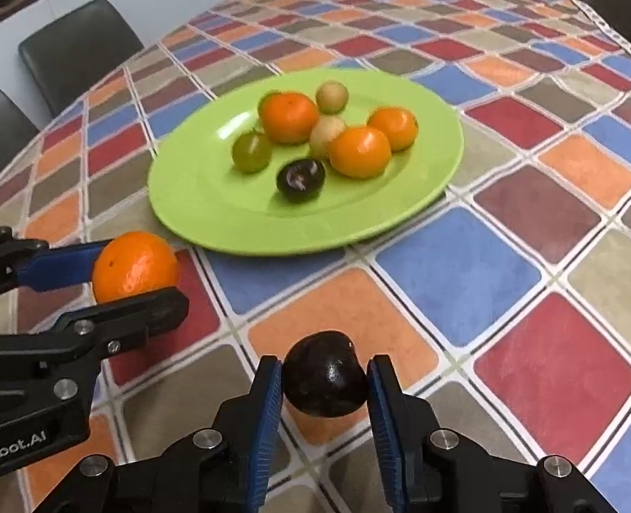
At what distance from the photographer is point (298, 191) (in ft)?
0.723

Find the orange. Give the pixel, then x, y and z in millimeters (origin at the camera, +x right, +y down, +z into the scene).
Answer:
(135,265), at (-70, 3, 138)

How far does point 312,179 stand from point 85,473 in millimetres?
188

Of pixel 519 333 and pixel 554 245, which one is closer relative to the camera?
pixel 519 333

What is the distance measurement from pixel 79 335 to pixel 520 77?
0.422 m

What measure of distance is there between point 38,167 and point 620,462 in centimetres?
57.2

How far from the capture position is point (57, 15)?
797 millimetres

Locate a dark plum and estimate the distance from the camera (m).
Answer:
[325,382], 0.113 m

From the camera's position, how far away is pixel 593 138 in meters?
0.253

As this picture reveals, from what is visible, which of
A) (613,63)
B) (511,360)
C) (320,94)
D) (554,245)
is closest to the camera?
(511,360)

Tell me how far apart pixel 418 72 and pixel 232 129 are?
197 millimetres

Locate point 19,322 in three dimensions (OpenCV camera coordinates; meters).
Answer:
(-0.213, 0.046, 0.214)

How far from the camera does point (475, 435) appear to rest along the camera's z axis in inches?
5.35

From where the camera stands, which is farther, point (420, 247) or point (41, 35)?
point (41, 35)

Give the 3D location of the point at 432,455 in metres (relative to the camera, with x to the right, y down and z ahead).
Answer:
(0.026, 0.044, 0.074)

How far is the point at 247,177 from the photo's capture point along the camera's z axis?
261 mm

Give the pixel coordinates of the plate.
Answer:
[207,214]

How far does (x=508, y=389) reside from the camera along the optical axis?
146mm

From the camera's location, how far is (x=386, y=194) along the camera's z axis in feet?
0.705

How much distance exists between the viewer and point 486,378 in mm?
151
